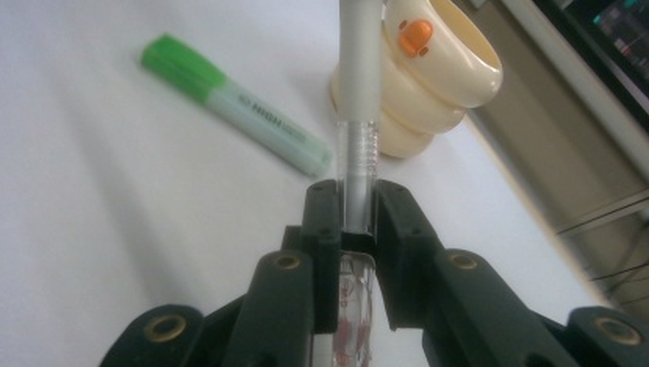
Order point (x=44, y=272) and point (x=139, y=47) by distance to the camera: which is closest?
point (x=44, y=272)

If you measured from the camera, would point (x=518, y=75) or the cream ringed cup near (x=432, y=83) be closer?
cream ringed cup near (x=432, y=83)

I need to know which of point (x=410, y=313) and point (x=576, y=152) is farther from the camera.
point (x=576, y=152)

